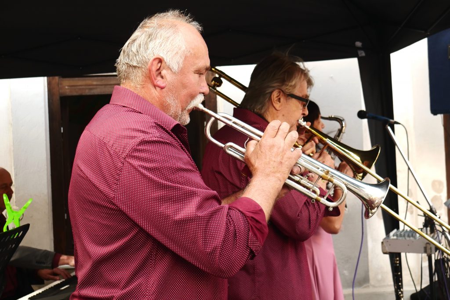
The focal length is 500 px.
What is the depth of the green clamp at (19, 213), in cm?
244.1
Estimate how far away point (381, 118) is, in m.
3.34
